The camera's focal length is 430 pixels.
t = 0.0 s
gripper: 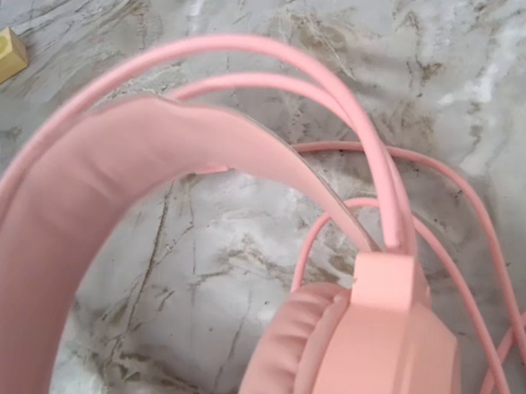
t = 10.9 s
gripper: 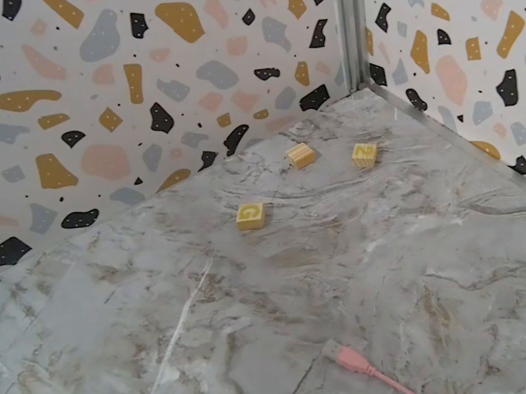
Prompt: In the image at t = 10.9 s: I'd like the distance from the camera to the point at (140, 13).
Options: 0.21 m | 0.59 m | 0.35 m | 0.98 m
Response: 0.59 m

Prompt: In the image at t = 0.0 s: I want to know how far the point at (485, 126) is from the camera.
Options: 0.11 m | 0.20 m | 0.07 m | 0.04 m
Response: 0.20 m

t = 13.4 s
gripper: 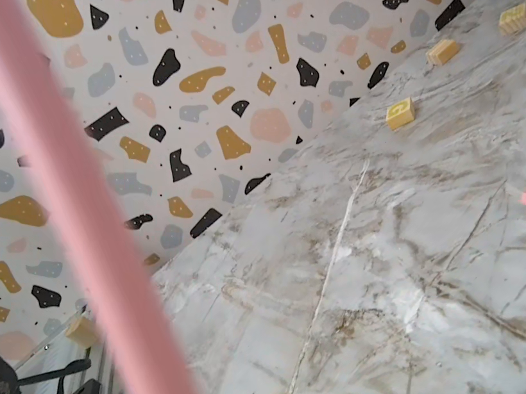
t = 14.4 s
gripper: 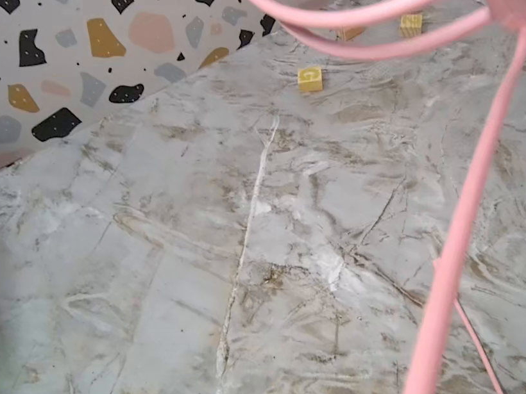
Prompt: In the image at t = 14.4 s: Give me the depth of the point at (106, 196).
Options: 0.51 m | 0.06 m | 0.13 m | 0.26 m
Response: 0.51 m

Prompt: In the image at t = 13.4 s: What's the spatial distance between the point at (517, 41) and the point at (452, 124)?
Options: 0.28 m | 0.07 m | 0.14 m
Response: 0.14 m

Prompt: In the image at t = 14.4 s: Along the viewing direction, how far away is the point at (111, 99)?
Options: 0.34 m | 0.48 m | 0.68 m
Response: 0.68 m

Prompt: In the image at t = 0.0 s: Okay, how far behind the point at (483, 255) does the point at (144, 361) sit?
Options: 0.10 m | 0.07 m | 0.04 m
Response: 0.04 m

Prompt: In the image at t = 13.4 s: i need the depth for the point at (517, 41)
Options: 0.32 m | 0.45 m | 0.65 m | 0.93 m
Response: 0.45 m

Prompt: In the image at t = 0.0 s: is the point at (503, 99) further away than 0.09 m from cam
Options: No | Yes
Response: Yes

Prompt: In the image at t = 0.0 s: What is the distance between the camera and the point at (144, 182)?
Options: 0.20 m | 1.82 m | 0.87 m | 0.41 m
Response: 0.20 m

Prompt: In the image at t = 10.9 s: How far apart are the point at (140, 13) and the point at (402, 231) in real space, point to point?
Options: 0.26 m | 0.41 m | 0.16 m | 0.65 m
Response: 0.41 m

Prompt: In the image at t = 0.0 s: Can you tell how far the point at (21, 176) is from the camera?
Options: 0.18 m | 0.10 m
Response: 0.18 m

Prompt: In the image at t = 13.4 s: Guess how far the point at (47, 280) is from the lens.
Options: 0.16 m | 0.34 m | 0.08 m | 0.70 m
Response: 0.70 m

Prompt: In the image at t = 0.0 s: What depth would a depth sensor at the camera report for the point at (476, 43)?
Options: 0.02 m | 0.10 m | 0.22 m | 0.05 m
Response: 0.22 m

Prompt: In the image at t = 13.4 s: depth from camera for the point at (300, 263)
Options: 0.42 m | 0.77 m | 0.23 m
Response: 0.42 m

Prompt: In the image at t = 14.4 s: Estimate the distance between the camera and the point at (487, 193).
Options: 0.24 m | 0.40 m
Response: 0.40 m

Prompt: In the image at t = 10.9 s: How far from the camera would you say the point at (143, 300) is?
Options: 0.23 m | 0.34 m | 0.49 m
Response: 0.49 m

